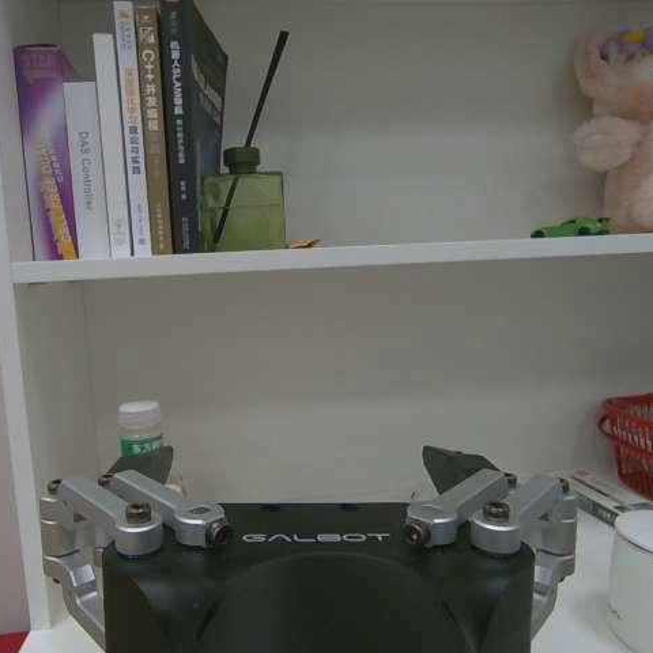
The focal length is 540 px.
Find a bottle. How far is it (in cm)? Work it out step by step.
Position in the image: (140, 418)
Endpoints: (120, 429), (161, 426)
Span in the image = sqrt((161 - 120)**2 + (429 - 426)**2) = 41 px
True span ~ 3.9 cm
Distance = focal length * true span / span in the image = 540 * 3.9 / 41 = 51.4 cm
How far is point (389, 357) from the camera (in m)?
0.759
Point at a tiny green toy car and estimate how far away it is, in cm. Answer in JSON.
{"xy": [585, 225], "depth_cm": 56.6}
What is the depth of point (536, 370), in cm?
78.0
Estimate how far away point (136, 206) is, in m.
0.521
